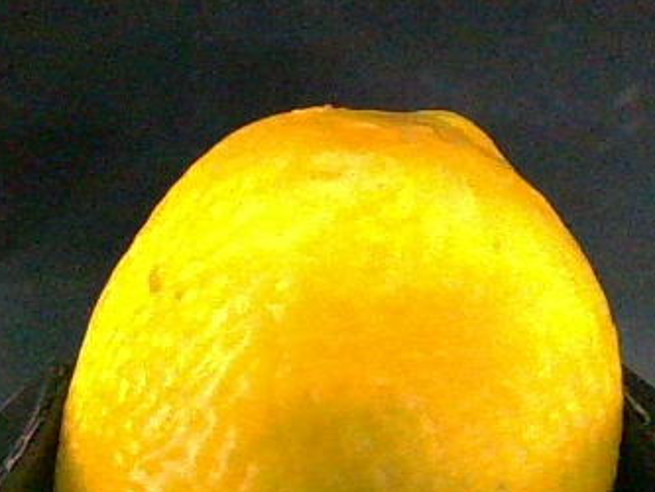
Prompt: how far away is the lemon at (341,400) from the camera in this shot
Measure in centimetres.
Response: 7.1 centimetres

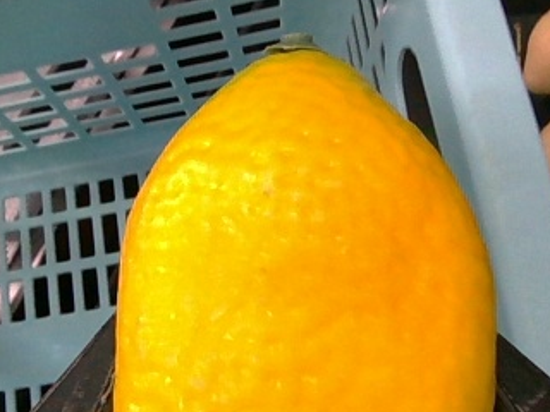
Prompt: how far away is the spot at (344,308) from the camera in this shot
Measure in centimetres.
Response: 7.2 centimetres

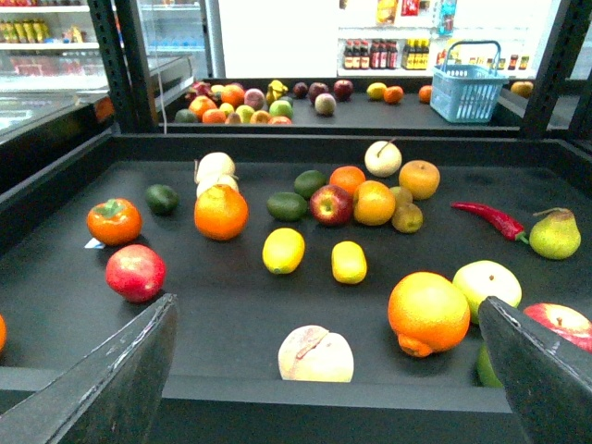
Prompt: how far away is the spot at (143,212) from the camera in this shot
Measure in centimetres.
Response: 77.8 centimetres

